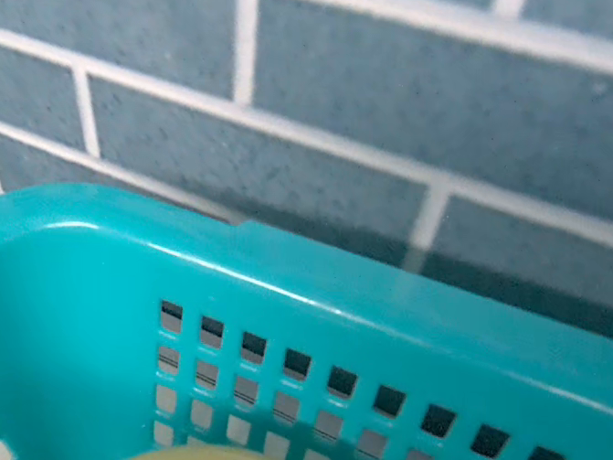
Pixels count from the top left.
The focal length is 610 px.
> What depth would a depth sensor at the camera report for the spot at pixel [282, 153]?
The spot at pixel [282, 153] is at a depth of 208mm.
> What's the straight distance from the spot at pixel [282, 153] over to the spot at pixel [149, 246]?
The distance of the spot at pixel [282, 153] from the spot at pixel [149, 246] is about 81mm.
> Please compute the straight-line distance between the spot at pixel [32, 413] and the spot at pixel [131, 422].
Between the spot at pixel [32, 413] and the spot at pixel [131, 422], the distance is 29mm.
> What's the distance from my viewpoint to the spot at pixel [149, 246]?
The spot at pixel [149, 246] appears at a camera distance of 136mm.
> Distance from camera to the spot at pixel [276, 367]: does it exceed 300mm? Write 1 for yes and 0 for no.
0
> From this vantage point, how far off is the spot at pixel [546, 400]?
The depth of the spot at pixel [546, 400] is 128mm.
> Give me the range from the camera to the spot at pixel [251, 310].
Along the camera's viewing axis, the spot at pixel [251, 310] is 137mm out.
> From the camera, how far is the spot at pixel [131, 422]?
The distance between the lens and the spot at pixel [131, 422] is 165mm.
